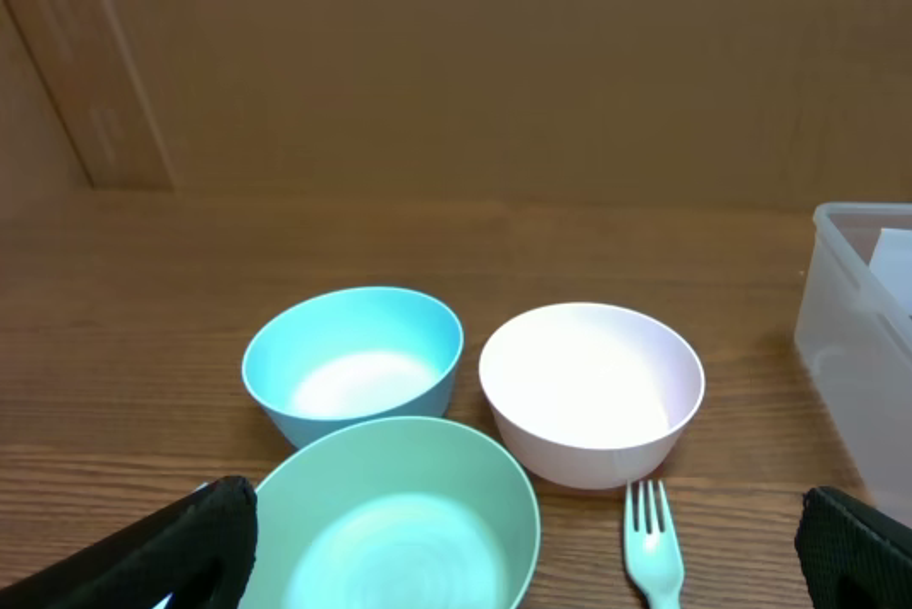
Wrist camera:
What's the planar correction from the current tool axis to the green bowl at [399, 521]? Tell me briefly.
Approximately 6.3 cm to the left and 13.4 cm down.
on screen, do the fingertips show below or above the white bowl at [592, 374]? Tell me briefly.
In the image, the fingertips are below the white bowl at [592, 374].
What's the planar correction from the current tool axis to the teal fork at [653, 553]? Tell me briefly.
Approximately 5.5 cm to the right and 13.4 cm down.
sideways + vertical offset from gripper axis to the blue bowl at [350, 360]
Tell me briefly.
You'd move 11.8 cm to the left and 11.6 cm down.
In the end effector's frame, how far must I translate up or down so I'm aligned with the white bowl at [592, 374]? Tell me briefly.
Move 11.6 cm down.
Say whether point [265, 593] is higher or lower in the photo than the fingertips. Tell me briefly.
In the photo, point [265, 593] appears lower than the fingertips.
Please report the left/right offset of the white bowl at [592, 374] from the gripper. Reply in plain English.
3.8 cm to the right to line up with the white bowl at [592, 374].
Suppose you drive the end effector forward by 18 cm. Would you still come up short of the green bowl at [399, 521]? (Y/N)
N.
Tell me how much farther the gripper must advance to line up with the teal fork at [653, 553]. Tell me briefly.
About 10.2 cm.
